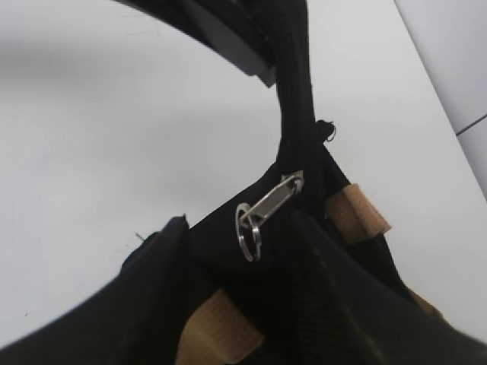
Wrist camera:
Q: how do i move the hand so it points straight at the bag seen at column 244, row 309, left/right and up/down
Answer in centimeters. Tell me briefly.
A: 0.1 cm right and 3.9 cm down.
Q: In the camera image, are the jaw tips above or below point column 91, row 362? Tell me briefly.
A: The jaw tips appear above point column 91, row 362 in the camera image.
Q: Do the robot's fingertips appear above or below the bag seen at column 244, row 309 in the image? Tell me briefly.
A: In the image, the robot's fingertips are above the bag seen at column 244, row 309.
